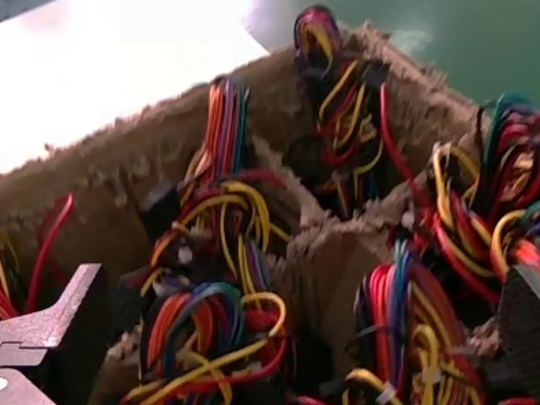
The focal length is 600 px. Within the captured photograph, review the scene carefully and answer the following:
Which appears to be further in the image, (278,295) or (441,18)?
(441,18)

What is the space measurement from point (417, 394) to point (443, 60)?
1690 millimetres

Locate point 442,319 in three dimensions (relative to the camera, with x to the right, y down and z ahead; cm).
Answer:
(6.0, 4.1, 20.5)

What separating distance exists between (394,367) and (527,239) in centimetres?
6.6

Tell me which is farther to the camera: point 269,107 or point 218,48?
point 218,48

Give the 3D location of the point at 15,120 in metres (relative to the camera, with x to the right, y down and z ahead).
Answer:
(-0.322, -0.103, 0.757)

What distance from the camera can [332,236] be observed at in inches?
10.50

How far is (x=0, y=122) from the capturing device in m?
0.763

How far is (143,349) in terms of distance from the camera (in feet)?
0.721

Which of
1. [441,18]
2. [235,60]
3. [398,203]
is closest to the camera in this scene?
[398,203]

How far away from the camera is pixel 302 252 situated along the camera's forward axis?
0.867 feet

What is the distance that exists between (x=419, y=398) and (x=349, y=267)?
96 mm

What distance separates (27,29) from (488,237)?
0.851 m

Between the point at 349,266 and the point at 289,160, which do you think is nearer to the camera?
the point at 349,266

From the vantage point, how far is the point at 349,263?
0.276 m

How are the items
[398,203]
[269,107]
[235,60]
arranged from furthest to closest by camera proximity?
[235,60] → [269,107] → [398,203]

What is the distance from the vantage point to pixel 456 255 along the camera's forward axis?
223mm

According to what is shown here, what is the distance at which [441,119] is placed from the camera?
28.3 cm

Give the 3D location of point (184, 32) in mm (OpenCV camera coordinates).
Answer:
(-115, -229, 821)

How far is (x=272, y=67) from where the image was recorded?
317 millimetres

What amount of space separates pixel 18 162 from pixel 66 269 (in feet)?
1.459

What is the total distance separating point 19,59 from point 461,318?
793 millimetres

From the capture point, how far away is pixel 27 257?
0.292m
